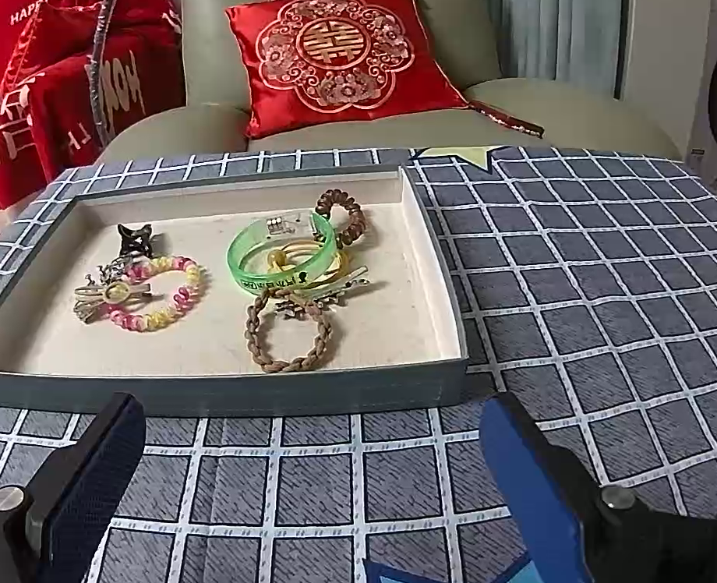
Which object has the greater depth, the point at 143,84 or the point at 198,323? the point at 143,84
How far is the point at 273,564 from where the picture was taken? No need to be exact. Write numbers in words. seventeen centimetres
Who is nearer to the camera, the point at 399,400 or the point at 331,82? the point at 399,400
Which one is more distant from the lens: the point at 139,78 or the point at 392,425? the point at 139,78
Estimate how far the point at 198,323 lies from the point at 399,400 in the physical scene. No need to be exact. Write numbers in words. thirteen centimetres
